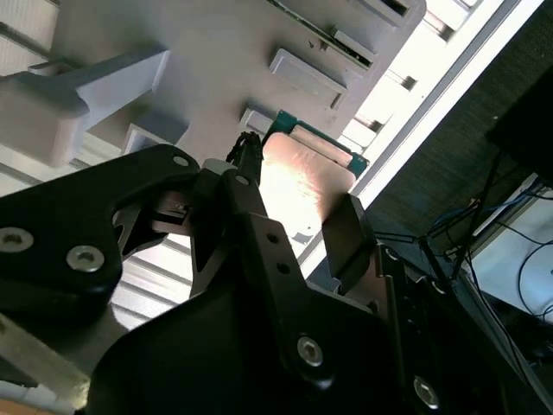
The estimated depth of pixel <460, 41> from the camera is 24.1 cm.
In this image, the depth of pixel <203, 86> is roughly 25.7 cm.
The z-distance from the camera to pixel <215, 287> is 8.0 cm.
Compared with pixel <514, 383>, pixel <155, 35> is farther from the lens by 15.4 cm.
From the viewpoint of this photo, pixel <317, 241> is 33.7 cm away.
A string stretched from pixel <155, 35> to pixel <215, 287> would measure 22.2 cm.
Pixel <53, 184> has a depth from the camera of 7.8 cm.
